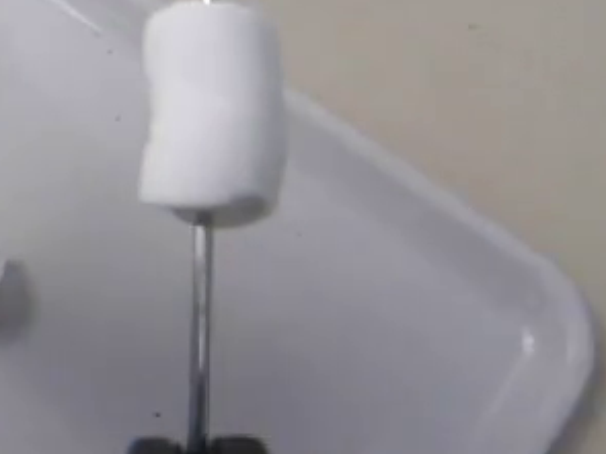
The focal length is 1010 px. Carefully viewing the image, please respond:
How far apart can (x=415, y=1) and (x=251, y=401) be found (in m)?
0.149

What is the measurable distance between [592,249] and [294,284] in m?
0.093

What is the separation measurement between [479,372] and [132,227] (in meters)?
0.112

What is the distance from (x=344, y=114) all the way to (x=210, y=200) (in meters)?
0.233

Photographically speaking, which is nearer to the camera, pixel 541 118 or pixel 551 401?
pixel 551 401

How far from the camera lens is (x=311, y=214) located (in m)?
0.315

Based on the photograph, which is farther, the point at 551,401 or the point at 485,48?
the point at 485,48

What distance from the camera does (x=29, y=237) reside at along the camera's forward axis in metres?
0.304

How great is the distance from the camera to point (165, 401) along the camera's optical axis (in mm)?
290

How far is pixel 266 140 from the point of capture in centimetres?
10.6

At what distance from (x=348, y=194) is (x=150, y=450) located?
213 millimetres

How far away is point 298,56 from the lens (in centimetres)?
33.8

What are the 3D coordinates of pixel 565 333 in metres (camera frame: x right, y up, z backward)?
(0.076, -0.031, -0.304)

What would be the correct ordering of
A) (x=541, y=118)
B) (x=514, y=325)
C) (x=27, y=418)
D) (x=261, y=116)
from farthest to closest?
1. (x=541, y=118)
2. (x=514, y=325)
3. (x=27, y=418)
4. (x=261, y=116)

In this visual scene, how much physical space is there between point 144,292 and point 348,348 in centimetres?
6.3

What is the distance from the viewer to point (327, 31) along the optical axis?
1.124 ft

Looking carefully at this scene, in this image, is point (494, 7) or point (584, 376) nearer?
point (584, 376)

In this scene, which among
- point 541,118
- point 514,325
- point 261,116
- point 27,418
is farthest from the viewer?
point 541,118

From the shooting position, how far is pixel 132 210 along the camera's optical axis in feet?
1.017

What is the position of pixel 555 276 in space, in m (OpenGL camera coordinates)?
(0.074, -0.015, -0.308)

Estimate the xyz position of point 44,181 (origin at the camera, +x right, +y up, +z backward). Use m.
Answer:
(-0.081, 0.014, -0.311)

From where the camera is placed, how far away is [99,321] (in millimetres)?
297

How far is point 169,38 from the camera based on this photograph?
0.108 m
